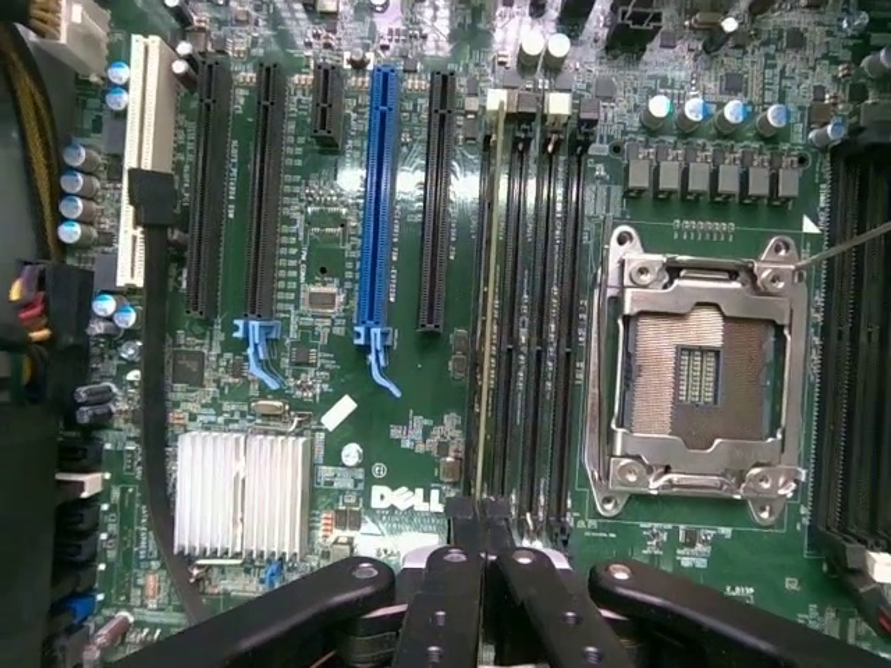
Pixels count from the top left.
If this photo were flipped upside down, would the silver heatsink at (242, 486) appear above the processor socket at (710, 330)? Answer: yes
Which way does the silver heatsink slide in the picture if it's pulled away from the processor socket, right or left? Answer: left
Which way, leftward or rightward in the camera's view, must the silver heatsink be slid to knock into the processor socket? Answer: rightward
